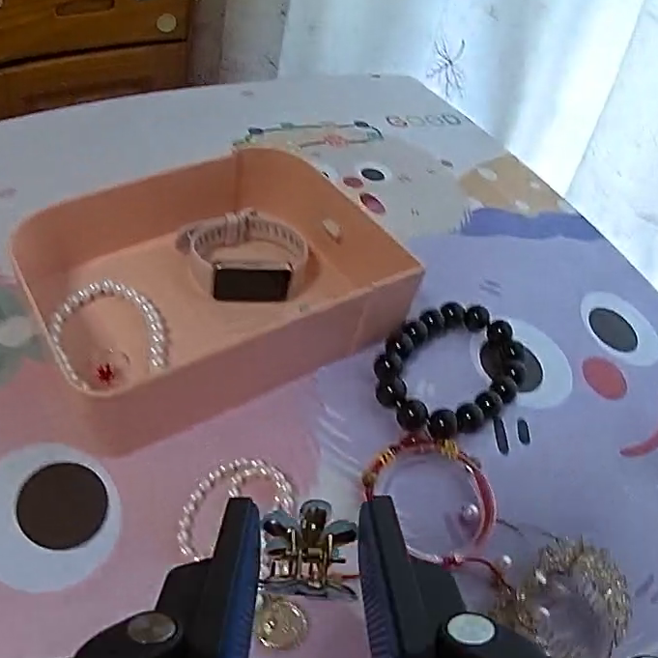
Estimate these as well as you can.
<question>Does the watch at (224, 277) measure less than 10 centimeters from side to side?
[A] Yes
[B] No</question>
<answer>A</answer>
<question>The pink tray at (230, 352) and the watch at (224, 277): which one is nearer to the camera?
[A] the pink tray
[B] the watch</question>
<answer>A</answer>
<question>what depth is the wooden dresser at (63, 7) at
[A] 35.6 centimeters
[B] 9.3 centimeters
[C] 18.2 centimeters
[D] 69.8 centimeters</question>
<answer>D</answer>
